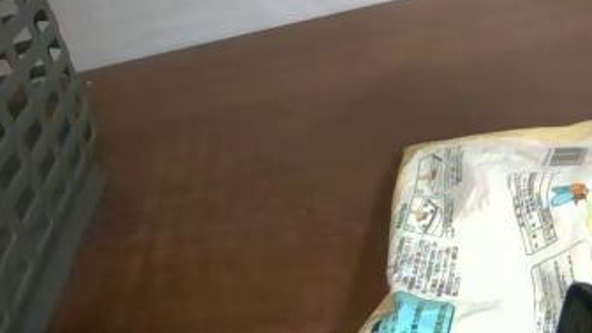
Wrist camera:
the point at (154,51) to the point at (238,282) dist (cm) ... 40.4
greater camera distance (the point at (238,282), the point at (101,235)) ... point at (101,235)
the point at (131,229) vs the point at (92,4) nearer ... point at (131,229)
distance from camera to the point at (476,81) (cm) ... 44.3
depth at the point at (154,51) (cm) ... 66.7
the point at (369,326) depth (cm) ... 25.4
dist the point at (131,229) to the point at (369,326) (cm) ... 22.2
